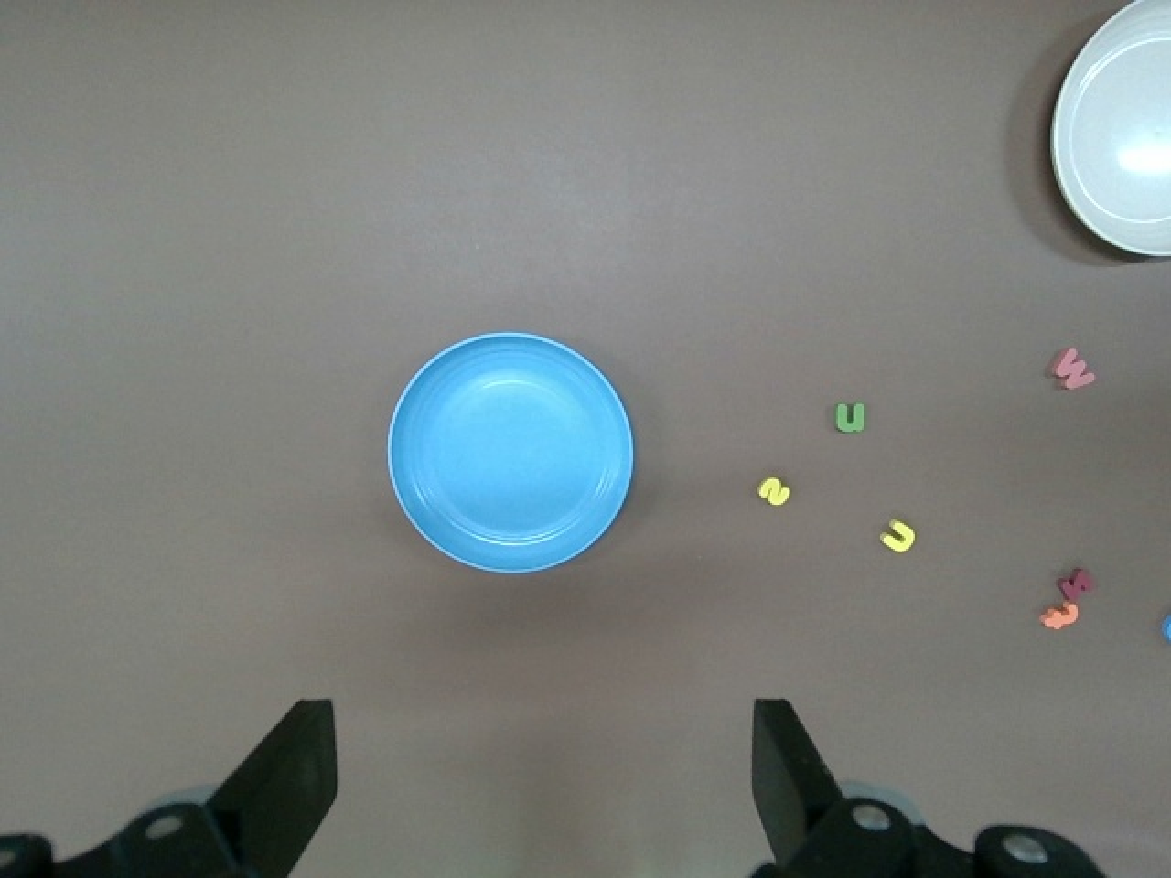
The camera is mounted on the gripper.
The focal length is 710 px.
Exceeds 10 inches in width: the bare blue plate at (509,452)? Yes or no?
no
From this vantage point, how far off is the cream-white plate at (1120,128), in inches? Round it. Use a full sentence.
The cream-white plate at (1120,128) lies at roughly 22 inches from the camera.
